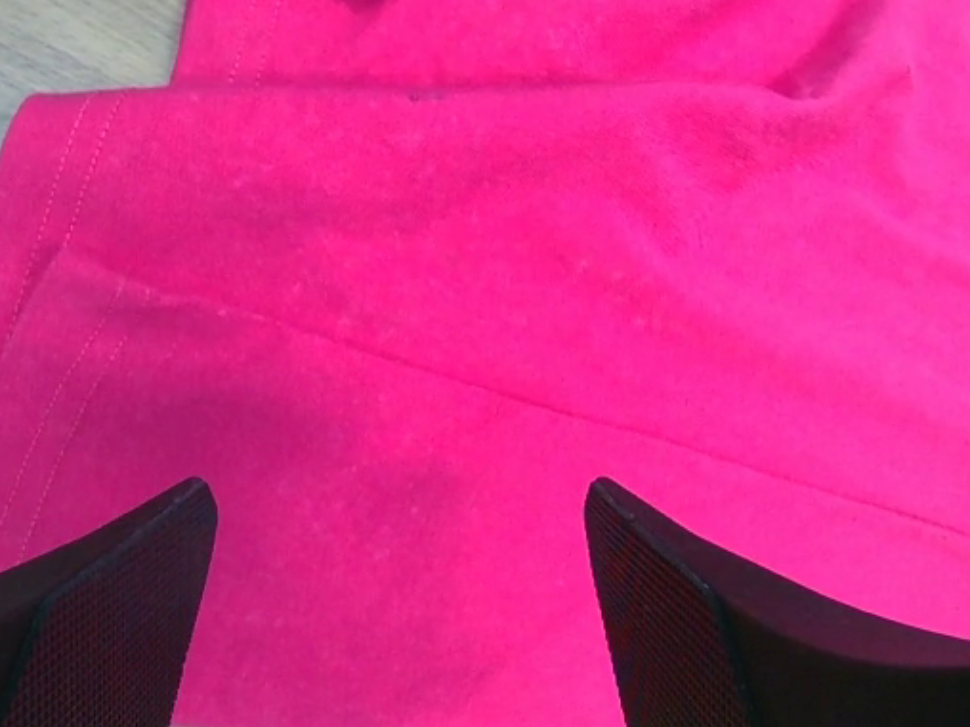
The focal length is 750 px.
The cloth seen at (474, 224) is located 0.109 meters from the end effector's fingertips.
